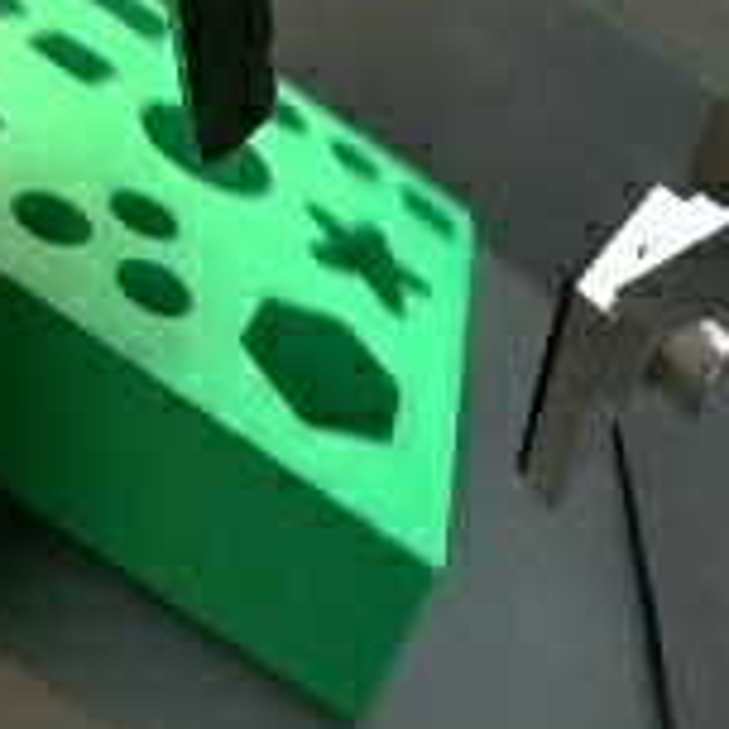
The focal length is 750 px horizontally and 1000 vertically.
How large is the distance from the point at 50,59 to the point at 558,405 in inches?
9.85

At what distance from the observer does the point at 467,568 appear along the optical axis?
0.282m

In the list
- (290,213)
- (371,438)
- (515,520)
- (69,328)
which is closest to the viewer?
(69,328)

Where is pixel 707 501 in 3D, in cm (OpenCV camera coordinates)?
(15.9, 4.8, 35.0)

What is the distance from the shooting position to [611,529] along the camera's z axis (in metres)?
0.356

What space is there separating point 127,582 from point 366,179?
0.640ft

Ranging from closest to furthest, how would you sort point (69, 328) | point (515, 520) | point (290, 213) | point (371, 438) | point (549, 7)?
point (69, 328)
point (371, 438)
point (290, 213)
point (515, 520)
point (549, 7)

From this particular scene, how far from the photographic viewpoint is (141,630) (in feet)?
0.642

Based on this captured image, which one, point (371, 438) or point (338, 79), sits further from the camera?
point (338, 79)

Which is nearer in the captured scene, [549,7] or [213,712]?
[213,712]

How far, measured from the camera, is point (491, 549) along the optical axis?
29.8cm

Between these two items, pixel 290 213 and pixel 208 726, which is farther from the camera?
pixel 290 213

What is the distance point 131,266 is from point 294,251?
67mm

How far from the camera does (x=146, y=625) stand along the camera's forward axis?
0.198 metres

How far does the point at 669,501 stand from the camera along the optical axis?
0.362 m

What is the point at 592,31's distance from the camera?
500 millimetres

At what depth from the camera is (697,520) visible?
13.46 inches

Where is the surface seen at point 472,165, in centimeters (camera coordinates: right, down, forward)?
(7.3, -10.2, 51.8)

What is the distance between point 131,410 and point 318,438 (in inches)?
1.90

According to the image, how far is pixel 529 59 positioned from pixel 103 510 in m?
0.399

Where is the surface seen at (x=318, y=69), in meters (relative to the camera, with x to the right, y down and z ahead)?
(-0.031, -0.150, 0.515)

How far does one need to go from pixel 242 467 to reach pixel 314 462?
18mm

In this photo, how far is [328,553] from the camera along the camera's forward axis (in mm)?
191
